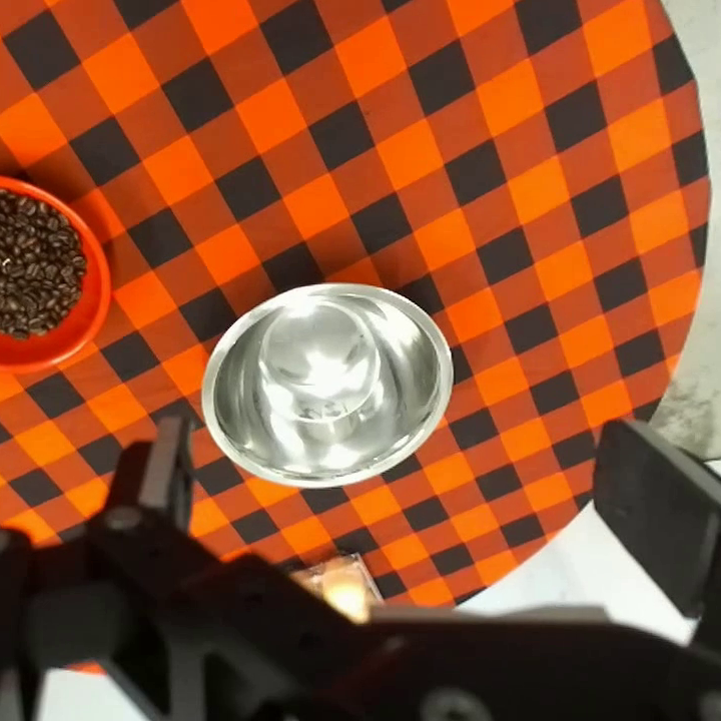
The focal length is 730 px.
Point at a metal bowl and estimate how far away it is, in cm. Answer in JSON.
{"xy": [328, 369], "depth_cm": 65.4}
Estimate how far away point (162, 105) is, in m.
0.530
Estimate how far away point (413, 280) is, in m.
0.620
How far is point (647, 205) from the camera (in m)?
0.595
